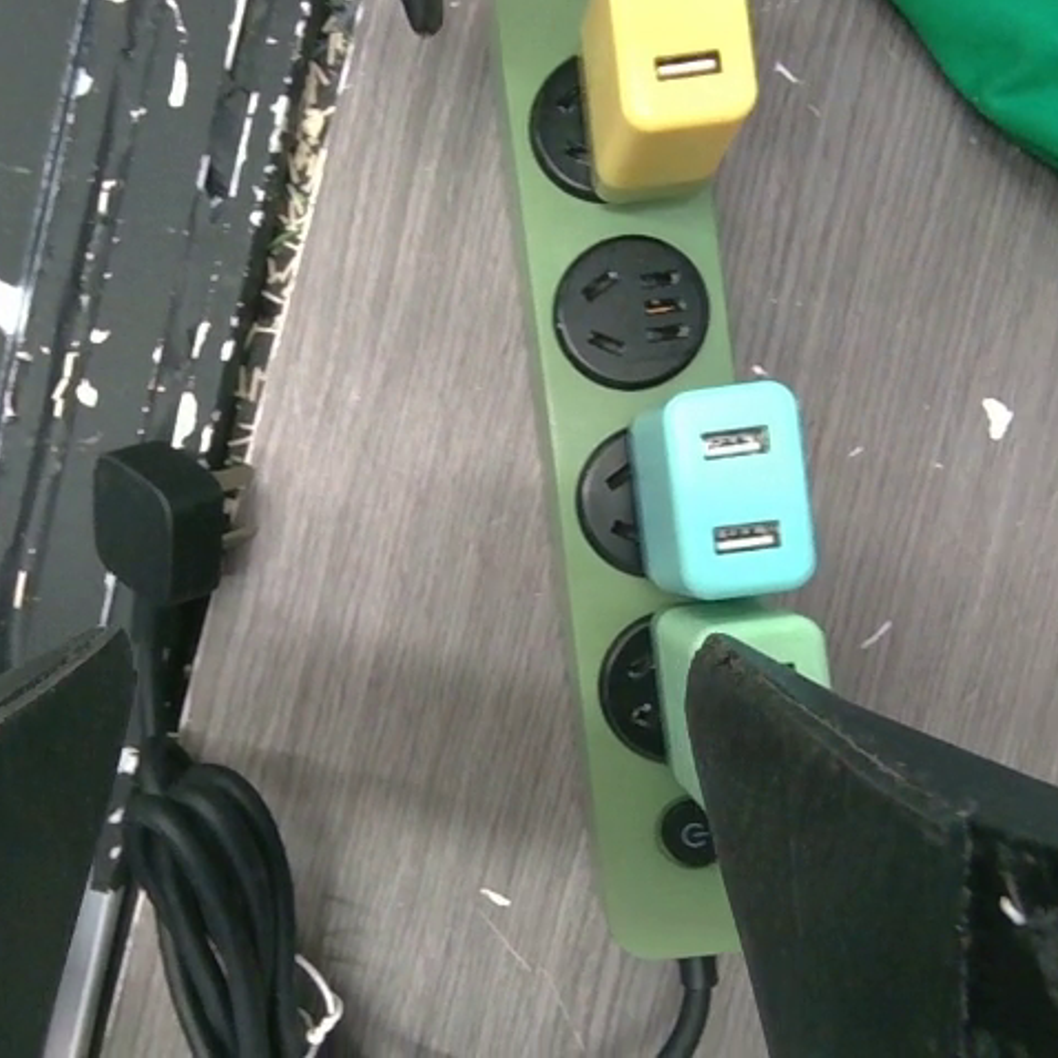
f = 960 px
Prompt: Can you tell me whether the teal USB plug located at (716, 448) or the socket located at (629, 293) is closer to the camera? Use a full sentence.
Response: Measured from the camera, the closer of the teal USB plug located at (716, 448) and the socket located at (629, 293) is the teal USB plug.

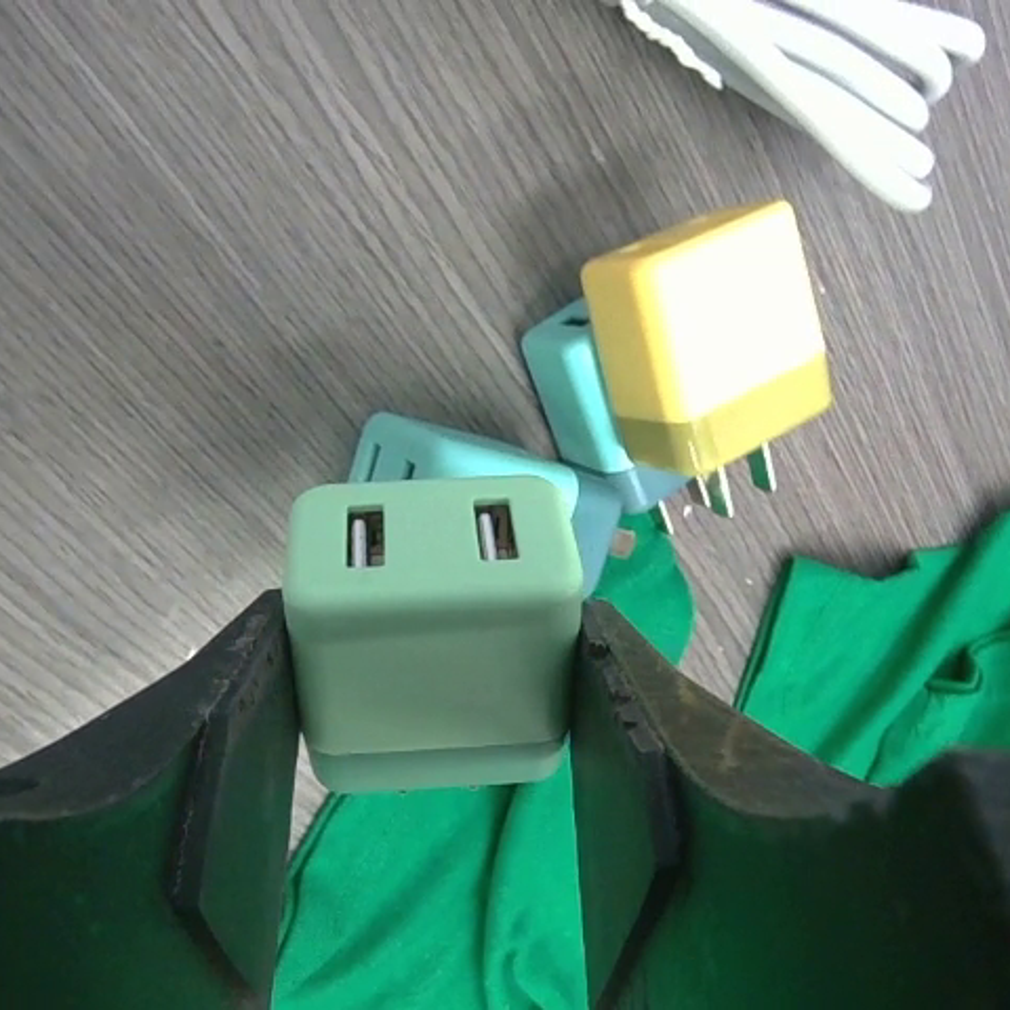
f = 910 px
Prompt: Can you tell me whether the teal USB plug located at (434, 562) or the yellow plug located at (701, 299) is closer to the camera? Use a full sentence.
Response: Measured from the camera, the closer of the teal USB plug located at (434, 562) and the yellow plug located at (701, 299) is the teal USB plug.

